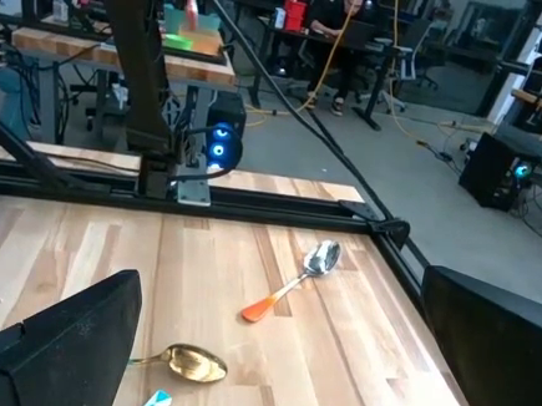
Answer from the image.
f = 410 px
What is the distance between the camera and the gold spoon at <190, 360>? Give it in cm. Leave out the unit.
39.2
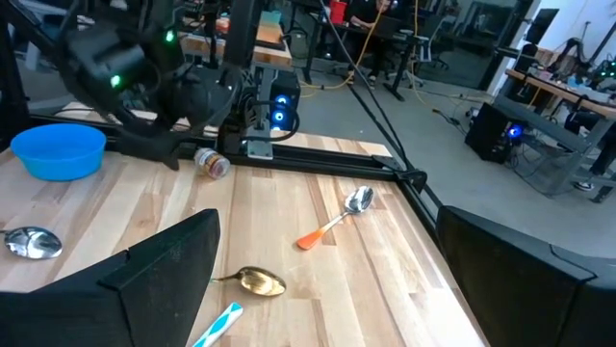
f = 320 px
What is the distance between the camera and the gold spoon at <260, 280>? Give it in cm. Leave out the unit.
39.3
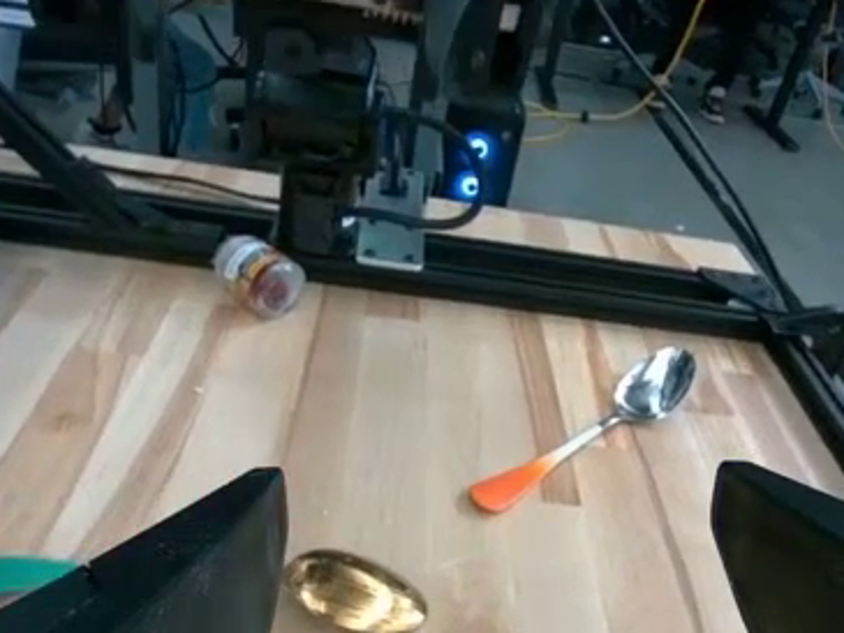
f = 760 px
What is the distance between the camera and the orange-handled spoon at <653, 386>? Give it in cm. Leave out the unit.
48.7
